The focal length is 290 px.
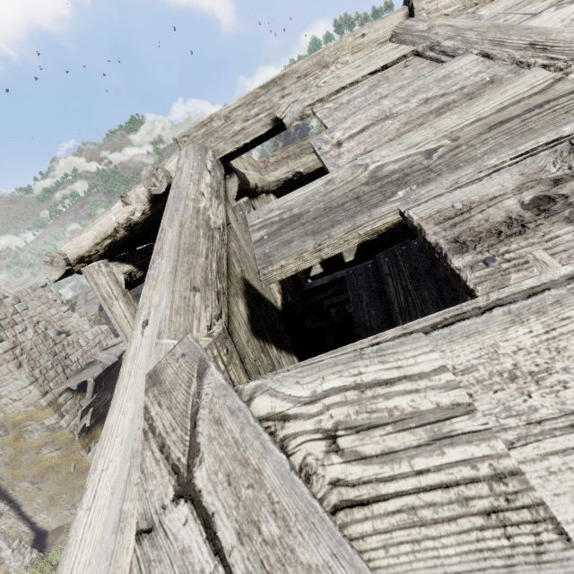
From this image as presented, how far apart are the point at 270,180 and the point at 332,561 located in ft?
25.5

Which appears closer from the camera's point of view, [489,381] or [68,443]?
[489,381]

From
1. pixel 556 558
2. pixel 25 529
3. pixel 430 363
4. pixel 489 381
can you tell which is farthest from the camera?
pixel 25 529

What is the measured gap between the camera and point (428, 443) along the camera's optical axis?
2.42 feet

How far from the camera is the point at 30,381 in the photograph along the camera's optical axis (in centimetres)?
1229

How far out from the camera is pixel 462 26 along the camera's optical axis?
6.86 ft

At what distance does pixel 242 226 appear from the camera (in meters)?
3.38

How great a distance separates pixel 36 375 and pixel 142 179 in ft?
46.7

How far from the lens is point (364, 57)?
2764mm

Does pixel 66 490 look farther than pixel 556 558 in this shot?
Yes

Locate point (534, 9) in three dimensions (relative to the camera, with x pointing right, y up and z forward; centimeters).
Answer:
(179, 202, 208)

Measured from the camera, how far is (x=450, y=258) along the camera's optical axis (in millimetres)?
1090

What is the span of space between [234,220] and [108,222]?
182cm

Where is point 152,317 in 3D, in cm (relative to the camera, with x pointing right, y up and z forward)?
(-67, -15, 142)

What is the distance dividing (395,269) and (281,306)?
149 cm

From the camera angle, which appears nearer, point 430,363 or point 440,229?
point 430,363

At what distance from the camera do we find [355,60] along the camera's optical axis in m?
2.82

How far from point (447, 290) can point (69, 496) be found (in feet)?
64.2

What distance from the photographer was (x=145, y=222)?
3830 millimetres

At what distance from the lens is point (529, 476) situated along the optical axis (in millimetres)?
636

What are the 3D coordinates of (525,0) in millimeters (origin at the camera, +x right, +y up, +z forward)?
(1855, 2233, 2236)

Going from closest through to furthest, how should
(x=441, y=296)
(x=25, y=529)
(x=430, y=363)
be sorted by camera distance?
(x=430, y=363), (x=441, y=296), (x=25, y=529)

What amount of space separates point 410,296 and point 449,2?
265 cm
